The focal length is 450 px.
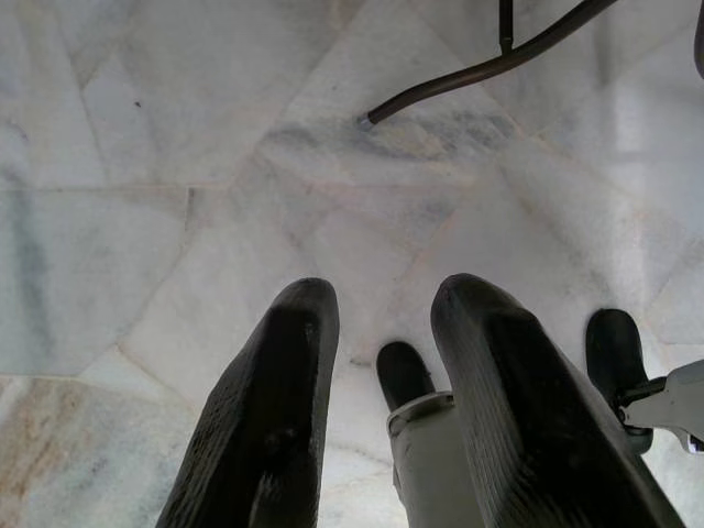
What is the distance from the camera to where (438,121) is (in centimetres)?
71.2

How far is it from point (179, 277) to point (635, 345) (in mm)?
690

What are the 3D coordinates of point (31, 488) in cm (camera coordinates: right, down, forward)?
(-52.0, 36.0, 72.3)

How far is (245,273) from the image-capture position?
28.23 inches

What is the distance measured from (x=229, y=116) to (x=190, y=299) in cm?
31.5

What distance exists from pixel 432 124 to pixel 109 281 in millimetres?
589

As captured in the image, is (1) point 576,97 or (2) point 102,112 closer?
(1) point 576,97

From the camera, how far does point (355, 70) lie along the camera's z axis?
0.740m

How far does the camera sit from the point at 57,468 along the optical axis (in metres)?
0.721

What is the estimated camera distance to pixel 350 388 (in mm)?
676

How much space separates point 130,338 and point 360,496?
1.442 feet

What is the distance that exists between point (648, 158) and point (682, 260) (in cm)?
15.9

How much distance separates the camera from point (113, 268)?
747mm

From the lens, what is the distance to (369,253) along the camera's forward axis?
27.50 inches

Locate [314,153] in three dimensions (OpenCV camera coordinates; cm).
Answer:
(-6.6, -18.1, 72.9)

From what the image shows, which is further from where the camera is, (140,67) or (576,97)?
(140,67)

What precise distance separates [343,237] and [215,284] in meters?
0.221

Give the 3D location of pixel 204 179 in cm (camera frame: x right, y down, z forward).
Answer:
(-25.1, -14.2, 74.6)

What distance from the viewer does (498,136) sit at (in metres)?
0.699

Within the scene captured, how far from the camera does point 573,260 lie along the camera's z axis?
0.667 m

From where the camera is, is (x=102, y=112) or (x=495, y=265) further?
(x=102, y=112)
